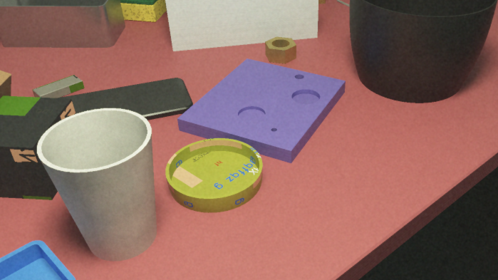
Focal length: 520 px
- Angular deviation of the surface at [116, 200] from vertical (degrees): 7°
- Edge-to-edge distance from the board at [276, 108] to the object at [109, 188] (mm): 122 mm
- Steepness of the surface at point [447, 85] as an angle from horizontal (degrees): 75°
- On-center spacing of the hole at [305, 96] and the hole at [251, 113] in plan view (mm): 71 mm
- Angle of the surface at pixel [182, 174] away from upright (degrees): 90°
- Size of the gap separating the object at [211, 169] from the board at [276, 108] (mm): 10 mm
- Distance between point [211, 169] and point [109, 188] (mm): 154 mm
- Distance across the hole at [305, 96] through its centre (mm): 33 mm
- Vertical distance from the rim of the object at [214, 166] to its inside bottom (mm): 14 mm
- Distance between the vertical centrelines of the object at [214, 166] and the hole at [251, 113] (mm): 100 mm
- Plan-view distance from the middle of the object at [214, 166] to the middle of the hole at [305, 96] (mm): 160 mm
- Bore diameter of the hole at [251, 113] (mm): 31 mm
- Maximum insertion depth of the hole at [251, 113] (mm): 4 mm
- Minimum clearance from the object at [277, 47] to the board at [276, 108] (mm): 31 mm
